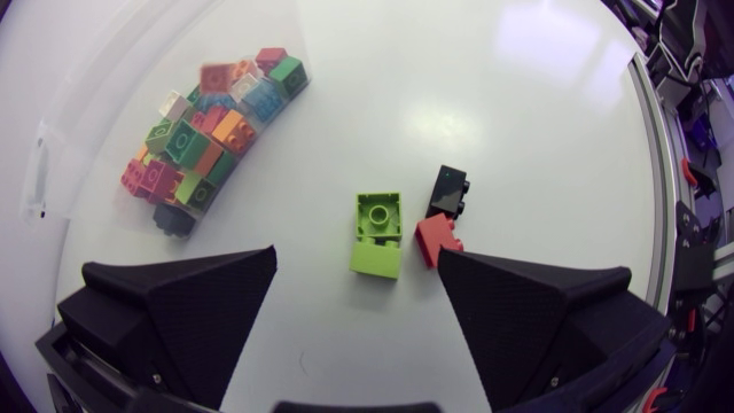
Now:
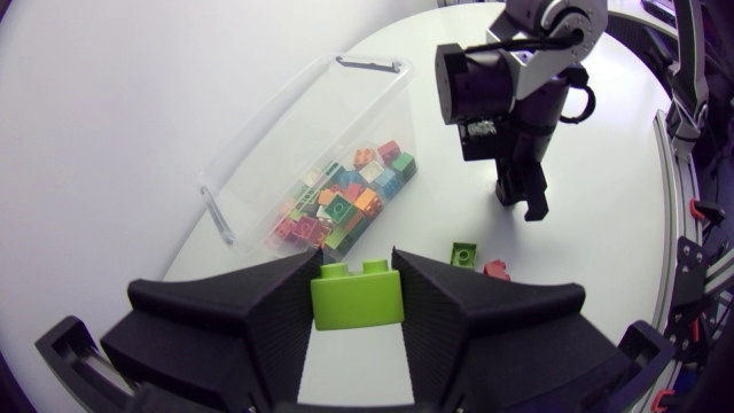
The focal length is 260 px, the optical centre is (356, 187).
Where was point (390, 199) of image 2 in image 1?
[268, 123]
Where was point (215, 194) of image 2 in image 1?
[54, 145]
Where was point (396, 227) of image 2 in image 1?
[276, 167]
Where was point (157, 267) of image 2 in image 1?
[53, 248]
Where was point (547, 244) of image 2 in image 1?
[512, 194]
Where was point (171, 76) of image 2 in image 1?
out of view
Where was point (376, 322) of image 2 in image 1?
moved
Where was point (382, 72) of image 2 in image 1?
out of view
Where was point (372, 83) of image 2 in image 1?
out of view
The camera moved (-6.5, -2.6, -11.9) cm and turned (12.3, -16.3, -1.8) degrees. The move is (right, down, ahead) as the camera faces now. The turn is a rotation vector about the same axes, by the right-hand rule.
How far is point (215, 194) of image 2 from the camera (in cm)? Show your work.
In image 1: (54, 145)
Lens distortion: too large to triangulate
Depth: about 31.8 cm
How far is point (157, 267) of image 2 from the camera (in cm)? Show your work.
In image 1: (53, 248)
Lens distortion: too large to triangulate
Depth: about 50.6 cm
